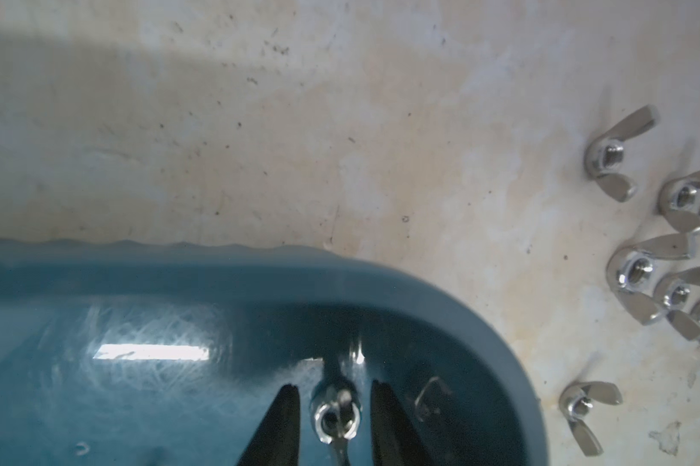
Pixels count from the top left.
Where in the image do you see a wing nut, and how far from the camera (in mm)? Write "not visible" for anything that's not in the picture. -> (336, 417), 107 mm
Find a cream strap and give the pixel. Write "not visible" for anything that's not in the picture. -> not visible
